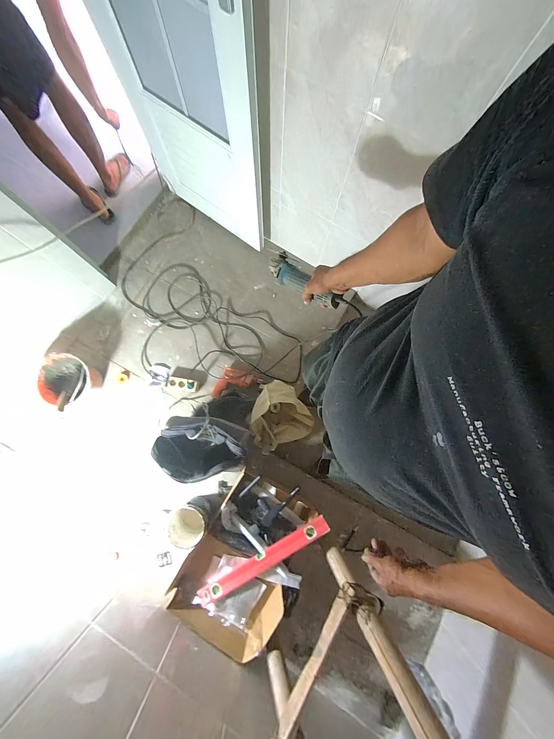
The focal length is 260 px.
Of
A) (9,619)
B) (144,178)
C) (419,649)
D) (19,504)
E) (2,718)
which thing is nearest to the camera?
(2,718)

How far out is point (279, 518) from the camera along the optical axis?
1110mm

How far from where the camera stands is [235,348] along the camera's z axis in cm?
133.5

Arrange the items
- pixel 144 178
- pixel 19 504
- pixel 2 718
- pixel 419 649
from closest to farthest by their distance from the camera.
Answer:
pixel 2 718
pixel 19 504
pixel 419 649
pixel 144 178

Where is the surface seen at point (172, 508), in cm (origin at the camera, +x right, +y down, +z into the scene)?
(-48.2, 64.1, 119.6)

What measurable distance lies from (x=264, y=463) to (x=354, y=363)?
995 mm

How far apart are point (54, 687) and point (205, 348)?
4.215 ft

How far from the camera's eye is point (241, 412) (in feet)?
3.865

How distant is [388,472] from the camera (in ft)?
1.024

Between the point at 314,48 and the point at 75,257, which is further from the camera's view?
the point at 75,257

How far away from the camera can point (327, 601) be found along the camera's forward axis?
122.2 centimetres

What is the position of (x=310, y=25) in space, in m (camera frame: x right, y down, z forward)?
(0.078, -0.801, 0.604)

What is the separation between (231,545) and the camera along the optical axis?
1.082 metres

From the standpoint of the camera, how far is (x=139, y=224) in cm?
142.5

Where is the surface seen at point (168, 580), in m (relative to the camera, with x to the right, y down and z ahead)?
(-0.458, 0.895, 1.101)

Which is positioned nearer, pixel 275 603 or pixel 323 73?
pixel 323 73

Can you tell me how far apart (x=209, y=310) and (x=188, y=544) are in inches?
41.95

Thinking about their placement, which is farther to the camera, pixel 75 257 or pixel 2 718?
pixel 75 257

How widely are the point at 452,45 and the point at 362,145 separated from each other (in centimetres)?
23.3

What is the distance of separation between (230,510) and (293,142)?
141.6cm

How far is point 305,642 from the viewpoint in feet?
3.684

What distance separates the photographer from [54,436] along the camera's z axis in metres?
1.187

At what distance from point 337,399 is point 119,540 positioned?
3.925ft
